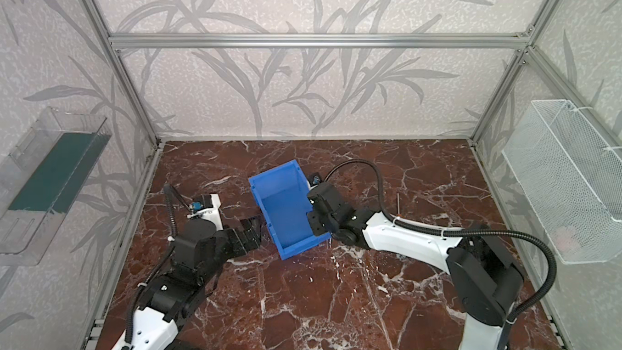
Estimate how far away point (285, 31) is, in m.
0.968
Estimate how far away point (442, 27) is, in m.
0.961
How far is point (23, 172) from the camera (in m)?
0.694
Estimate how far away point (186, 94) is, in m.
1.125
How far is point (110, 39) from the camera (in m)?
0.946
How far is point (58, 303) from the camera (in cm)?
79.4
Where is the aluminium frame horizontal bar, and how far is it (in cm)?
(497, 41), 95.6 cm
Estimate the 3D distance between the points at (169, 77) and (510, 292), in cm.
104.2
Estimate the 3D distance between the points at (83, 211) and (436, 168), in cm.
108.3
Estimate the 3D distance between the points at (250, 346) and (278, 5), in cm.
87.0
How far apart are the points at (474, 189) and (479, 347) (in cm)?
61.9
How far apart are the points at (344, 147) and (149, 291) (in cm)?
82.6
